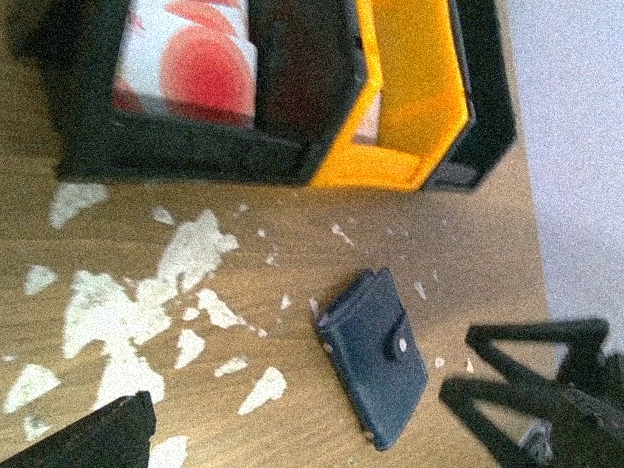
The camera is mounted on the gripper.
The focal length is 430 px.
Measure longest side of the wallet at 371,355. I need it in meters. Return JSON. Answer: {"estimate_m": 0.112}
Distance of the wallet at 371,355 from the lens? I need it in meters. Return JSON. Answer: {"estimate_m": 0.282}
